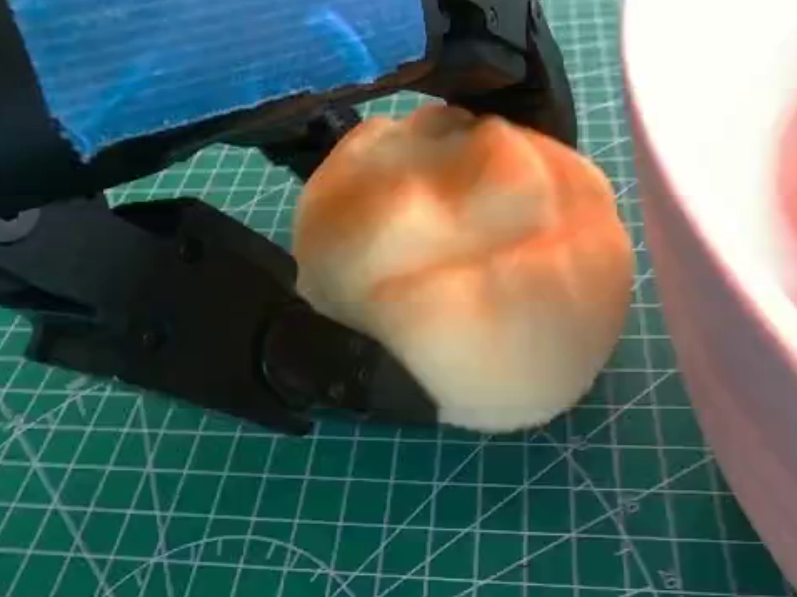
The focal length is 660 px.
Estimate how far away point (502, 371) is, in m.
0.126
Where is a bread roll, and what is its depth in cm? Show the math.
Pixel: (461, 235)
Edges: (345, 138), (601, 368)
Apparent span = sqrt((601 - 345)**2 + (368 - 138)**2) = 344 px
Physical span ~ 7.1 cm
Depth = focal length * physical span / apparent span = 660 * 7.1 / 344 = 13.6 cm
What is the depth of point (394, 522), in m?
0.140
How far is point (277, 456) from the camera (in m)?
0.153
